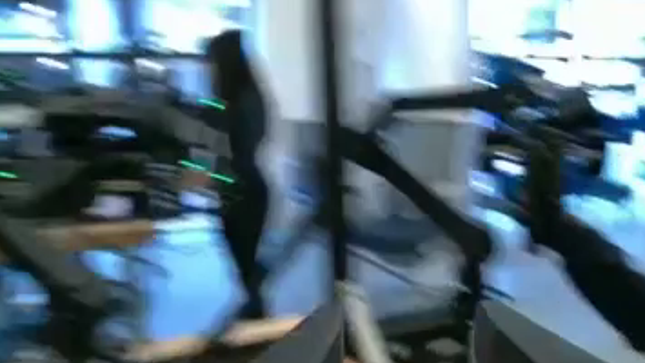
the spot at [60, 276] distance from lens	70.6 cm
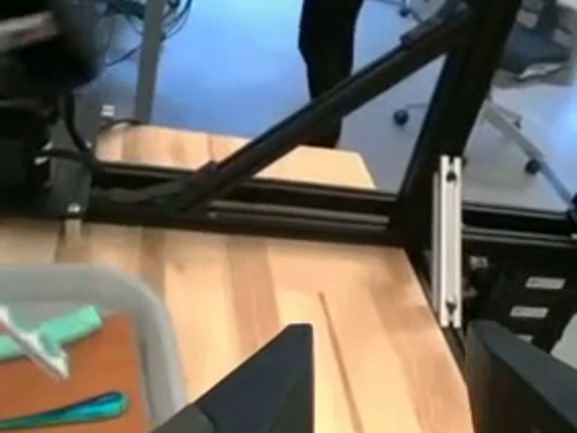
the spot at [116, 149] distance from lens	69.3 cm
